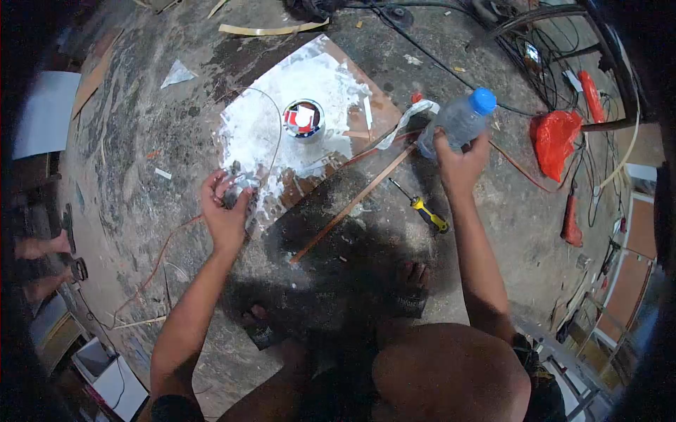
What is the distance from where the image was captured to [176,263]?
0.457 metres

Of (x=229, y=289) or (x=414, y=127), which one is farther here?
(x=229, y=289)

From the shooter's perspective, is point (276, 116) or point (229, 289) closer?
point (276, 116)

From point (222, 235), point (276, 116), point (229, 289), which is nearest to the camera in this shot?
point (222, 235)

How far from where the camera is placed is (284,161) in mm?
417

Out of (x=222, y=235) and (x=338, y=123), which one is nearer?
(x=222, y=235)

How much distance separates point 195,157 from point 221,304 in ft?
1.253

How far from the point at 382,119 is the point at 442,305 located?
50.2 cm

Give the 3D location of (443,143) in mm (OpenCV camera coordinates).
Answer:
(155, -110, 289)

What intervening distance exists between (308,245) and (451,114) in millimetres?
370

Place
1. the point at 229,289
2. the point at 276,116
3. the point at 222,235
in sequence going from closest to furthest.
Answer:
the point at 222,235, the point at 276,116, the point at 229,289

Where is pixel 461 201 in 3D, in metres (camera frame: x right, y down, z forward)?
(0.194, -0.023, 0.310)

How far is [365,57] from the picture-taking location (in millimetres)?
385

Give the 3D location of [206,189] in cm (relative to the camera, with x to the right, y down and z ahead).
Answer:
(-22.6, -4.5, 31.1)

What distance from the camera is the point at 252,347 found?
20.03 inches

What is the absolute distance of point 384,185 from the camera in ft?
1.456

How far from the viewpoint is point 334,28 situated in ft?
1.198

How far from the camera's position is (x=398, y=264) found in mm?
463

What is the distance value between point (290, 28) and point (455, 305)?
844 mm

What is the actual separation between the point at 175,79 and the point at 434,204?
0.753 metres

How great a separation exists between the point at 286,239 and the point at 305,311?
0.187 m

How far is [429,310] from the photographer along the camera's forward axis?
519 millimetres

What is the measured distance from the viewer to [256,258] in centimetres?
46.1
